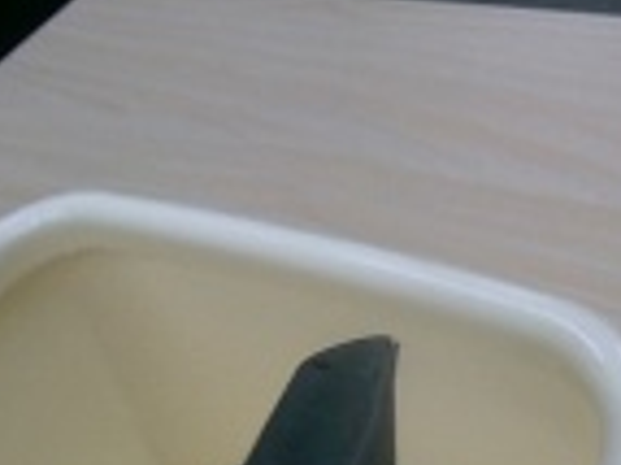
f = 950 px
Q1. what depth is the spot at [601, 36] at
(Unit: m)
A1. approx. 0.434 m

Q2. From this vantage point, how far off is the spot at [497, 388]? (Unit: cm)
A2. approx. 16.0 cm

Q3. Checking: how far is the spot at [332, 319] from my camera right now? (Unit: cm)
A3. approx. 17.8 cm

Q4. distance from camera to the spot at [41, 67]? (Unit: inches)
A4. approx. 23.8 in

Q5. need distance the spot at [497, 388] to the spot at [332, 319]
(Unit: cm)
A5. approx. 3.5 cm

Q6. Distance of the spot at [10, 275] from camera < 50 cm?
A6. yes

